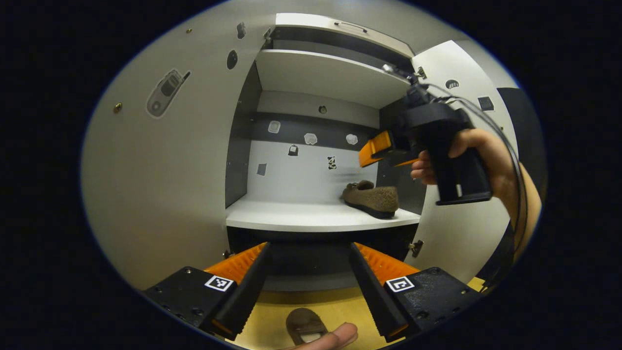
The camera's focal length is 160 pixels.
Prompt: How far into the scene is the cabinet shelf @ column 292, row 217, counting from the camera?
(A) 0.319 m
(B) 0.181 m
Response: (A)

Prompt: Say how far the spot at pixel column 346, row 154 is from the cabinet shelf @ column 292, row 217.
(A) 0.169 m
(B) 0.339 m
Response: (B)

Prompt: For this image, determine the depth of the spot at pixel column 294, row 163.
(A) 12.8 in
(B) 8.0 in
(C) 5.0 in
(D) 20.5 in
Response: (D)

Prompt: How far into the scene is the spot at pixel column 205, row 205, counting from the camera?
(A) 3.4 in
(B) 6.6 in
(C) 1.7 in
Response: (B)

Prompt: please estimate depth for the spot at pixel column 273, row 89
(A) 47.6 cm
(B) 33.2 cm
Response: (A)

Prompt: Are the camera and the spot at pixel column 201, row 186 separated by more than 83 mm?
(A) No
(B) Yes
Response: (B)

